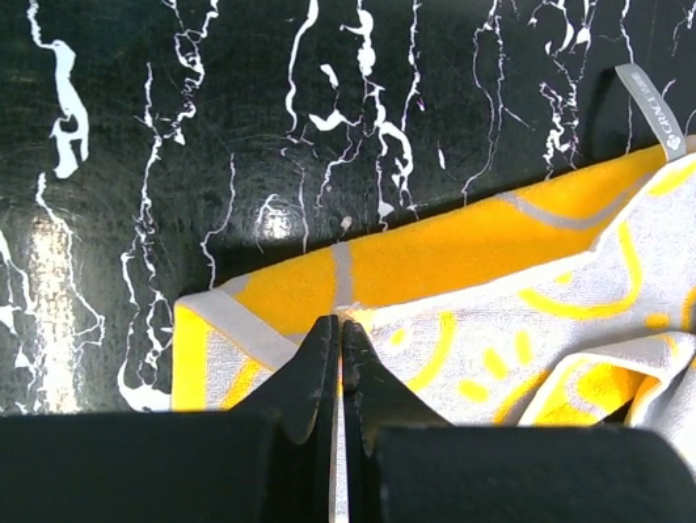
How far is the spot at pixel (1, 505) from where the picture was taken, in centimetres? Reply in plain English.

The estimated depth of the spot at pixel (1, 505) from the camera is 3.0 centimetres.

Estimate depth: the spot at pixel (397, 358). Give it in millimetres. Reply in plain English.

The estimated depth of the spot at pixel (397, 358) from the camera is 265 millimetres.

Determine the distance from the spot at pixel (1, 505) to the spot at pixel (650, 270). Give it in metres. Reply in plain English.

The distance separating the spot at pixel (1, 505) and the spot at pixel (650, 270) is roughly 0.348 metres.

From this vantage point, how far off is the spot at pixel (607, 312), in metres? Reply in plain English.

The spot at pixel (607, 312) lies at roughly 0.305 metres from the camera.

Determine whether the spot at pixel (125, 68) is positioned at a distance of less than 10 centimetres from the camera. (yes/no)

No.

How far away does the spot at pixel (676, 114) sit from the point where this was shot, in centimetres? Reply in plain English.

From the lens, the spot at pixel (676, 114) is about 30.5 centimetres away.

